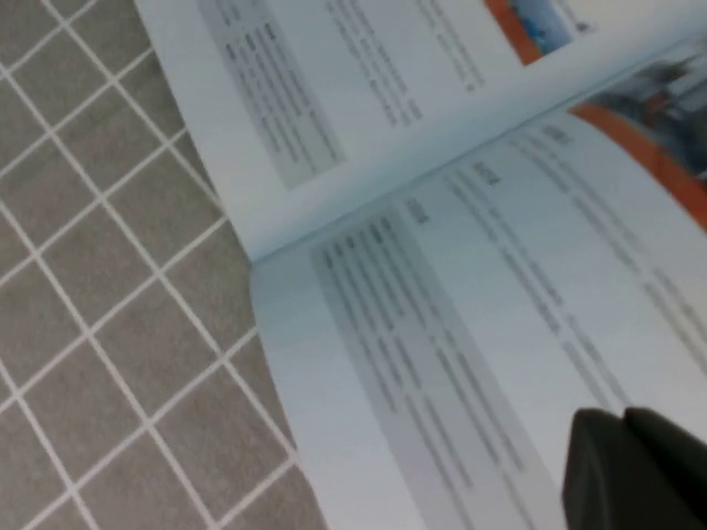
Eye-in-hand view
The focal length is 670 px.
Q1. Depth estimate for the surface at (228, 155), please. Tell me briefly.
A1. Its depth is about 12 inches.

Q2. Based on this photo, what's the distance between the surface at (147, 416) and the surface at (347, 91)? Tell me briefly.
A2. That's roughly 7 inches.

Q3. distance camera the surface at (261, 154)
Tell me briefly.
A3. Close to 12 inches.

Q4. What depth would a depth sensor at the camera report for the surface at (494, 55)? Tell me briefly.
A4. That's 12 inches.

